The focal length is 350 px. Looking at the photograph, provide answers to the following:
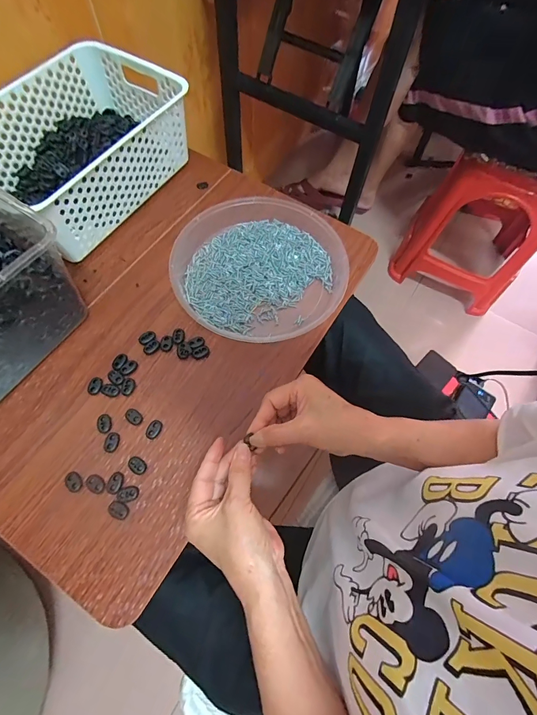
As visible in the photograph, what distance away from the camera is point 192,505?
0.32 metres

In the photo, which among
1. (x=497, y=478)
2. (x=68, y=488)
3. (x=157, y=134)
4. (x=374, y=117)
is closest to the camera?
(x=497, y=478)

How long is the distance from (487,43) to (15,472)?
1.11 meters

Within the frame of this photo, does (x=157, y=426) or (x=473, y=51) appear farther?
(x=473, y=51)

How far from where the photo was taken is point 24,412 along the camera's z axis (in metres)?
0.41

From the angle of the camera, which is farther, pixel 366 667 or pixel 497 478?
pixel 497 478

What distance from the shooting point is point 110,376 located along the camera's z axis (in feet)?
1.39

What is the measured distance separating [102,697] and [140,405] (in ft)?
2.42

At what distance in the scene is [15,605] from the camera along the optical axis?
23.58 inches

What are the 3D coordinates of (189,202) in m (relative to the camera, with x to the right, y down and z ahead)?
(-0.123, -0.240, 0.537)

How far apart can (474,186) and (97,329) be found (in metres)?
0.88

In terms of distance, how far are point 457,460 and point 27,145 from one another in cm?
71.7

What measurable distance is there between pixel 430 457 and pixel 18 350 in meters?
0.45

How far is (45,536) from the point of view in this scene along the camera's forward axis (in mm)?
356

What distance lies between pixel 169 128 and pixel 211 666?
0.67m

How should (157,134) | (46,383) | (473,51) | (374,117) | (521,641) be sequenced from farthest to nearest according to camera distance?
(374,117) > (473,51) > (157,134) > (46,383) > (521,641)

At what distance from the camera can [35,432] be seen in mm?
402

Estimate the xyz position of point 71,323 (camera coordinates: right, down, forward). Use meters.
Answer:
(-0.247, -0.042, 0.433)

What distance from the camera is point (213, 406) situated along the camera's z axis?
42.3cm

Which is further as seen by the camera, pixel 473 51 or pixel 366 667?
pixel 473 51

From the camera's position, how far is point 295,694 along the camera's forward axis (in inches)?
10.08

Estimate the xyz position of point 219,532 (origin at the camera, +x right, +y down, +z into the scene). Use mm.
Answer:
(-42, 152, 301)

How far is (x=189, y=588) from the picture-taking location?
1.246 ft
